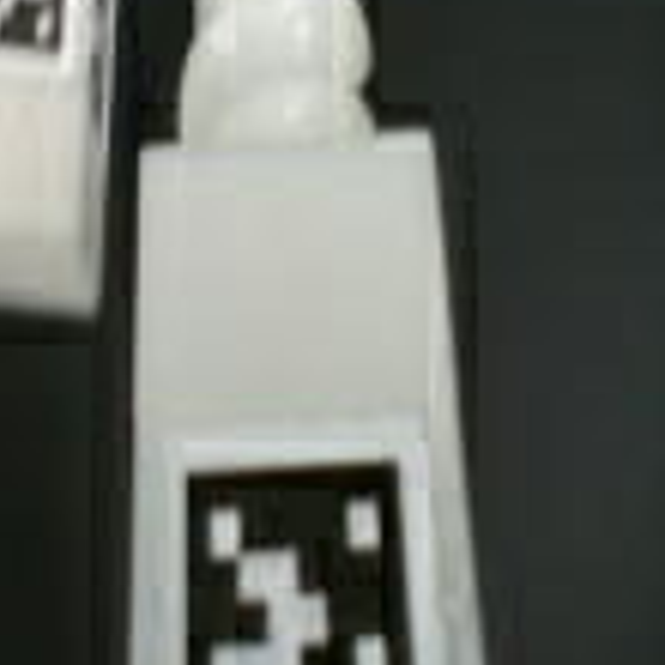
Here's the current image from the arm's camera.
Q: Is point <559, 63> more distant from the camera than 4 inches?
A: yep
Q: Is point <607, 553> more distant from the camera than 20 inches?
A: nope
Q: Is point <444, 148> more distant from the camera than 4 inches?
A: yep
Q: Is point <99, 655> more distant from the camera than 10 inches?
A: nope
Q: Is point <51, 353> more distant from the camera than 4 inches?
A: yep
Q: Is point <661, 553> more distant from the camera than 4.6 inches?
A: yep
